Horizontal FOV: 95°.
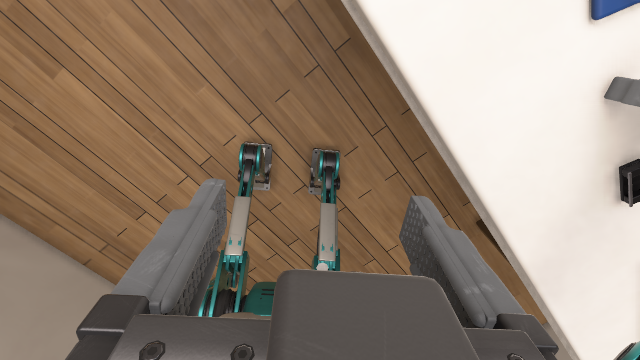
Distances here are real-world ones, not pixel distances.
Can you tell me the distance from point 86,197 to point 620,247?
170.7cm

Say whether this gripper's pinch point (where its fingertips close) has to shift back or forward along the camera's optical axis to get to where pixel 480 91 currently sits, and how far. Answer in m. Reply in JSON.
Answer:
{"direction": "forward", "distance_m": 0.234}

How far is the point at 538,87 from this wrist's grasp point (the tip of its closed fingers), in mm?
399

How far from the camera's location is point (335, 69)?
107.1 centimetres

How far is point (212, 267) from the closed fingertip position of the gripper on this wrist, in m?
0.059

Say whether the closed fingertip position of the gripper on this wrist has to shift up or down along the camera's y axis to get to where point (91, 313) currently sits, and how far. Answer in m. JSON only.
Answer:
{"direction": "down", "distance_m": 0.017}

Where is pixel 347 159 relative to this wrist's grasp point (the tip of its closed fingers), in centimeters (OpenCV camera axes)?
(11.6, -10.2, 107.8)

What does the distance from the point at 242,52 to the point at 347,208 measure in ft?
2.516

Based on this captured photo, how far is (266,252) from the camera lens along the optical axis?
56.82 inches

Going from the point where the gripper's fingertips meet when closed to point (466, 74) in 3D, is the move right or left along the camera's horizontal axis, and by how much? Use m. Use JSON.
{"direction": "right", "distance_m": 0.190}

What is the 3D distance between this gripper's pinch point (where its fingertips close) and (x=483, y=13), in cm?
34.7

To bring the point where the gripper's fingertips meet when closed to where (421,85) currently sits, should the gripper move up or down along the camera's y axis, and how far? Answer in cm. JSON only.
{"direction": "up", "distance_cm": 13.9}

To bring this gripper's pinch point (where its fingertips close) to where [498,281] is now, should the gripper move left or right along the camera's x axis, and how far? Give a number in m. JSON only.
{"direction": "right", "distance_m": 0.064}

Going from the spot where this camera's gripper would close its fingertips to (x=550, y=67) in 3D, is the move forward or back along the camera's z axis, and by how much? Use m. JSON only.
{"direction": "forward", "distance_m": 0.224}

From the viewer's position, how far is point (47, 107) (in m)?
1.088

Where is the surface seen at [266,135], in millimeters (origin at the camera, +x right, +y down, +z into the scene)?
(-213, -177, 1173)

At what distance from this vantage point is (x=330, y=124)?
116.4 centimetres

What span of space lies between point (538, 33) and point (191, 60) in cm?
101.5

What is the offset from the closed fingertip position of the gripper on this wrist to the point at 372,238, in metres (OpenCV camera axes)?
(0.256, 0.268, 1.274)

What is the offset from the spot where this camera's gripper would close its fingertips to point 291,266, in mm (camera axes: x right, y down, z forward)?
(-143, 421, 1334)
